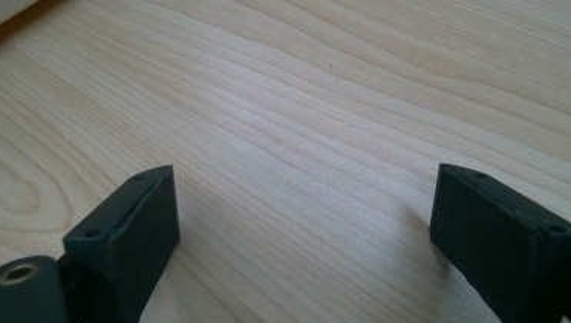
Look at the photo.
[request] Guess how far the spot at pixel (397,290) is from the lens. I need it in millimeters. No need to be exact.
[reply] Approx. 97 mm.
[request] For this image, is the spot at pixel (31,152) less than 50 mm away from the camera? (yes/no)
[reply] No.
[request] Work out how far the spot at pixel (72,163) is from the camera's viewpoint. I need it in millimeters. No need to be exact.
[reply] Approx. 114 mm.
[request] If I'm looking through this camera, how far away is the spot at pixel (372,261)? I need it in millimeters. No need to be exact.
[reply] Approx. 101 mm.
[request] Which one's further back, the spot at pixel (213,60) or the spot at pixel (46,176)?
[reply] The spot at pixel (213,60).
[request] What's the distance to the spot at pixel (236,212) from the camera position? I need it in millimeters. No need to be exact.
[reply] Approx. 107 mm.
[request] How far are the spot at pixel (31,152) and the spot at pixel (46,176) from each other? I need it in millimeters. No need to be exact.
[reply] Approx. 13 mm.
[request] how far the spot at pixel (397,290) from the spot at pixel (72,163)
I need it in millimeters. No need to be exact.
[reply] Approx. 114 mm.
